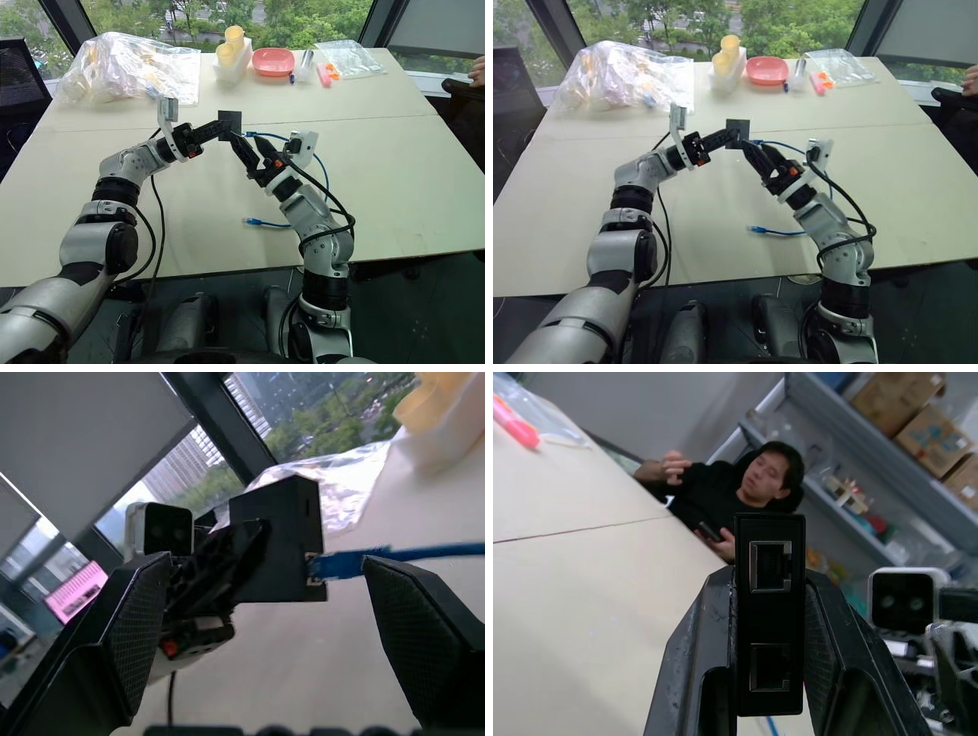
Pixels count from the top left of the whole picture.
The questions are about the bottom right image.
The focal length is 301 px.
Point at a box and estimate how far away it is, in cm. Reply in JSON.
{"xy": [768, 599], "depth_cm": 8.3}
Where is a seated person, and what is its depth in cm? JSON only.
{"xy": [755, 485], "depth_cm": 103.0}
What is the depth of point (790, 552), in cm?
8.4
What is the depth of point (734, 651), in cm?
6.2
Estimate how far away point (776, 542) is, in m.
0.084
